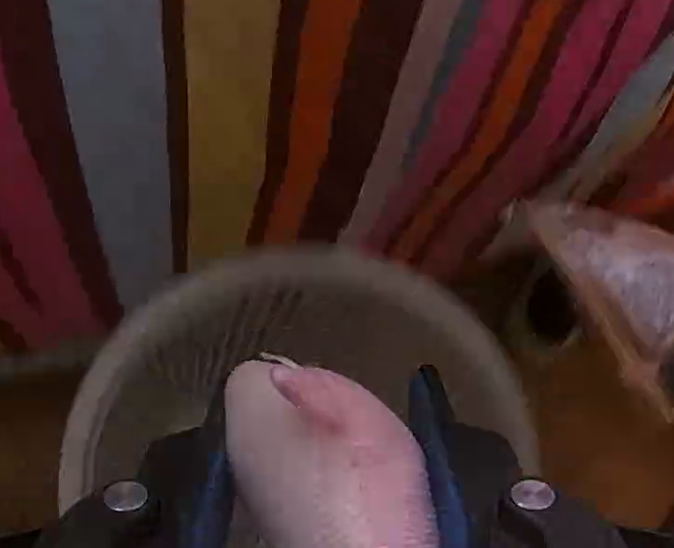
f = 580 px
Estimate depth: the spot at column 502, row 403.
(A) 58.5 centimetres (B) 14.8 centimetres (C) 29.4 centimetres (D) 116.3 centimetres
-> (C) 29.4 centimetres
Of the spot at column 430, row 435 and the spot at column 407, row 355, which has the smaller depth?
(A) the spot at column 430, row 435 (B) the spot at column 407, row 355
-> (A) the spot at column 430, row 435
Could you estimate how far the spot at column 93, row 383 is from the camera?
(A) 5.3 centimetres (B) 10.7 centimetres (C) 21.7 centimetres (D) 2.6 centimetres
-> (C) 21.7 centimetres
